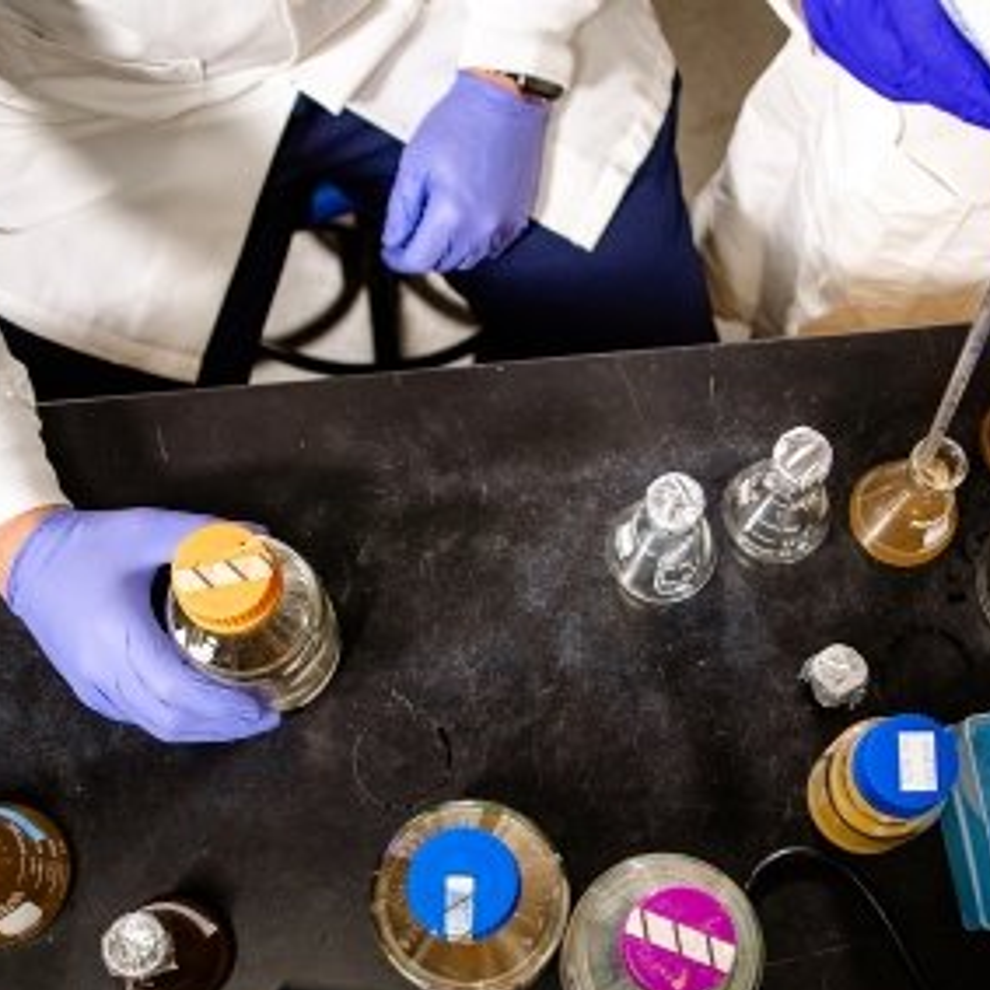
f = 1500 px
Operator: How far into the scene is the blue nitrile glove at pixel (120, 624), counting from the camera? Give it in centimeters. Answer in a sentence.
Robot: I'd estimate 72.8cm.
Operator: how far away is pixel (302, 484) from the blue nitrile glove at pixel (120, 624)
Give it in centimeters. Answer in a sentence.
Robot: I'd say 12.3cm.
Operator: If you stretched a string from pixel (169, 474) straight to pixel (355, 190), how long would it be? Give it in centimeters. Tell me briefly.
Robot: Around 35.5cm.
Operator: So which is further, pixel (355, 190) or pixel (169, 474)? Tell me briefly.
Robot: pixel (355, 190)
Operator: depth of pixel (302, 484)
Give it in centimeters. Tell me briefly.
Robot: About 79.3cm.
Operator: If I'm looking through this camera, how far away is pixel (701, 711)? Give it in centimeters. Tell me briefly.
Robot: Around 76.5cm.
